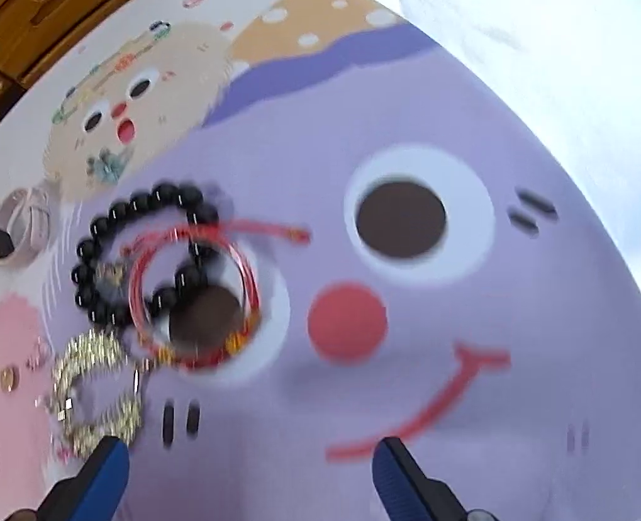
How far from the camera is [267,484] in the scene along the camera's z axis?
14.4 centimetres

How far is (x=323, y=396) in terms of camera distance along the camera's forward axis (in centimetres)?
15.1

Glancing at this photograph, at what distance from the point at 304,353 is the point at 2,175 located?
336 millimetres

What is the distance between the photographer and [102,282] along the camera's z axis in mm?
187

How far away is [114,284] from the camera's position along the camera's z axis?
18.6cm

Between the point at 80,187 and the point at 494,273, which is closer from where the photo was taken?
the point at 494,273

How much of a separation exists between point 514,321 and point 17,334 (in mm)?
297

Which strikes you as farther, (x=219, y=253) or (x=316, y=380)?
(x=219, y=253)

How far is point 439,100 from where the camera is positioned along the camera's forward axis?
0.595 feet

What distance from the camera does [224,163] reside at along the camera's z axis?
19.8 centimetres

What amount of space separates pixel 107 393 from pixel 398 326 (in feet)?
0.50

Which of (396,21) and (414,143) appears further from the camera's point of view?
(396,21)

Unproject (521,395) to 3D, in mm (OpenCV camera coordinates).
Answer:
(83, 49, 134)

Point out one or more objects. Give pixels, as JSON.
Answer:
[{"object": "red bangle", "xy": [196, 308]}, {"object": "gold chain bracelet", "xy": [92, 402]}, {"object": "black bead bracelet", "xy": [124, 238]}]

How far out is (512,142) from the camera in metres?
0.17

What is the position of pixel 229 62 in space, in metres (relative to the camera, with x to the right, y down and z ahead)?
(-0.052, -0.132, 0.224)

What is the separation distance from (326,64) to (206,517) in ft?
0.81

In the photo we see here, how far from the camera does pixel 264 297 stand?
17.0 centimetres
